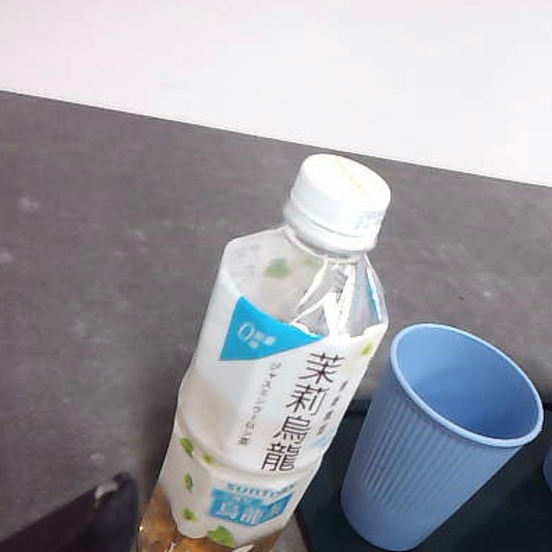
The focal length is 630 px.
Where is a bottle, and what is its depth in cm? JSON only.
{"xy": [296, 319], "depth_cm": 20.1}
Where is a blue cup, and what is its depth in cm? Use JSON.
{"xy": [453, 449], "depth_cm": 29.1}
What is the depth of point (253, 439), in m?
0.23
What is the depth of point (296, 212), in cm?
19.7
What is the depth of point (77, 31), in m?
0.60
